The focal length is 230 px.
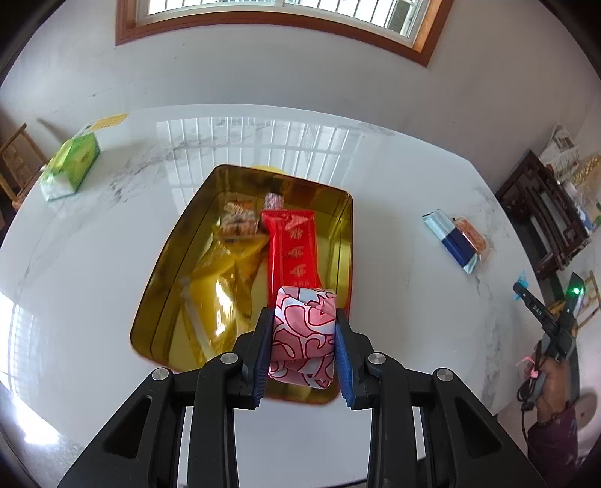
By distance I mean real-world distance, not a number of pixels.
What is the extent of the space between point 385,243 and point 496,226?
0.402 m

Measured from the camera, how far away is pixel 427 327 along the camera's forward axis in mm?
253

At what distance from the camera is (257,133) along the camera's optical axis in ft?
1.346

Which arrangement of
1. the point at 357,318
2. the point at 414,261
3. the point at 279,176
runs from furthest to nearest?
the point at 414,261 → the point at 279,176 → the point at 357,318

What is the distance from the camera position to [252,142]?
39.1 centimetres

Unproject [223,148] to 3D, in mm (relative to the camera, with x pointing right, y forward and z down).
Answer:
(-139, 367, -190)

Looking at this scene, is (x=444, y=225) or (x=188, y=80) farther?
(x=188, y=80)

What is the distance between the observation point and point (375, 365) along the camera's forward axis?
71mm

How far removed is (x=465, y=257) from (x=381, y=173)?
224 mm

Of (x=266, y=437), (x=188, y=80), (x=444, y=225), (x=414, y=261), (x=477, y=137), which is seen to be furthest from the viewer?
(x=477, y=137)

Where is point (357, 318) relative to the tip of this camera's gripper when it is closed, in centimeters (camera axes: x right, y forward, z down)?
(6.3, 11.4, 3.6)

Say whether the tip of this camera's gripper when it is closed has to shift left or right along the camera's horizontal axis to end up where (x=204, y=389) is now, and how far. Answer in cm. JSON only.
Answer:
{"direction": "left", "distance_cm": 2.9}

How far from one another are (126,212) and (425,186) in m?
0.553

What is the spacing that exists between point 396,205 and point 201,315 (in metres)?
0.339

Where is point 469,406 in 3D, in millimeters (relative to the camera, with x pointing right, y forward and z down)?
(51, 44, 46)

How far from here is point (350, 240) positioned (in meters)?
0.243

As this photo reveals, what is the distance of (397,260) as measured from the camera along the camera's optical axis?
0.300m

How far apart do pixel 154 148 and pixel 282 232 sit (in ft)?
1.098

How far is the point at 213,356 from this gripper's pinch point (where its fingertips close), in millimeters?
106

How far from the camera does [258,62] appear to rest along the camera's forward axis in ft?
2.493

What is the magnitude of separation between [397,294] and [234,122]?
45.4 cm

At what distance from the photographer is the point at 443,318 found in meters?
0.264

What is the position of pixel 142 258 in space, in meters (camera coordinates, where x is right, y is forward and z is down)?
(-0.192, 0.232, 0.005)

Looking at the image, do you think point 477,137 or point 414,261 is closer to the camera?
point 414,261

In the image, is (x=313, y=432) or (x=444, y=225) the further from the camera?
(x=444, y=225)

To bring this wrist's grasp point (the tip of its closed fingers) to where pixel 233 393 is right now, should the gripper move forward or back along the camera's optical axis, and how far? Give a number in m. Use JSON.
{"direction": "back", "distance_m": 0.069}

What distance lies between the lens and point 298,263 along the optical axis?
0.239m
